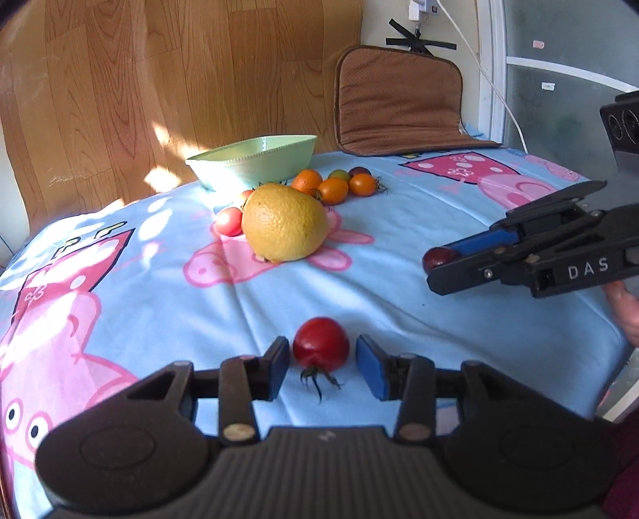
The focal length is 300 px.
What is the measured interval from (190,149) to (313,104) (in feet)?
0.861

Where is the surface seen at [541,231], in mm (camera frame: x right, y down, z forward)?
(146, -29, 163)

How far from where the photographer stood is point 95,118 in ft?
1.194

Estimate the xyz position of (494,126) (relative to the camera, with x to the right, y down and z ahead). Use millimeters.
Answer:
(486, -429, 687)

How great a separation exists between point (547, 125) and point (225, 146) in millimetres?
778

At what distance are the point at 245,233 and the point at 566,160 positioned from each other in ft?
2.613

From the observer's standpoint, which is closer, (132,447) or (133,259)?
(132,447)

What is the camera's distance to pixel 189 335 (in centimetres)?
17.7

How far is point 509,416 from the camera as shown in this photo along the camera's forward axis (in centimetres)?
5.6

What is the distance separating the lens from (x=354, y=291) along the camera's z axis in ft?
0.663

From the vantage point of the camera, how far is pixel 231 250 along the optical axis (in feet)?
0.849

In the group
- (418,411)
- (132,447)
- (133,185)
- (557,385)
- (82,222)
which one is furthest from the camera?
(133,185)

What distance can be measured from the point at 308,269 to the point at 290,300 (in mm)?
35

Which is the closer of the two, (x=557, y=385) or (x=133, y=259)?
(x=557, y=385)

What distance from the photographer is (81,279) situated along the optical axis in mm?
243

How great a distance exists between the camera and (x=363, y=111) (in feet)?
1.870

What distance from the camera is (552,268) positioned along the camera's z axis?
105 mm

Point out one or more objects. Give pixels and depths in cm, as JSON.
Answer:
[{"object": "green bowl", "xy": [256, 162], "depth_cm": 35.6}, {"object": "blue cartoon blanket", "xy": [399, 304], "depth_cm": 19.2}, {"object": "big yellow fruit", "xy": [284, 222], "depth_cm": 20.2}, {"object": "dark tomato", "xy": [436, 256], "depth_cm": 17.6}, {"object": "red tomato", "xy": [320, 343], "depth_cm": 14.4}]
